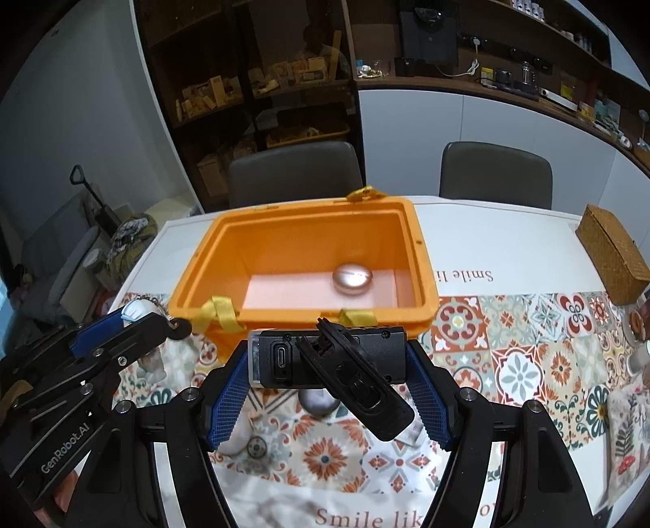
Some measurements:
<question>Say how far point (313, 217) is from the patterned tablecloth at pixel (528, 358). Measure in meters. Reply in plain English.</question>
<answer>Point (313, 217) and the patterned tablecloth at pixel (528, 358) are 0.396 meters apart.</answer>
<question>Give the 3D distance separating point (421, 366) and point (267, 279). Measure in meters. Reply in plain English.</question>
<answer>The 3D distance between point (421, 366) and point (267, 279) comes to 0.382 meters.</answer>
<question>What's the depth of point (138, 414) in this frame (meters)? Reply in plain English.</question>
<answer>The depth at point (138, 414) is 0.061 meters.</answer>
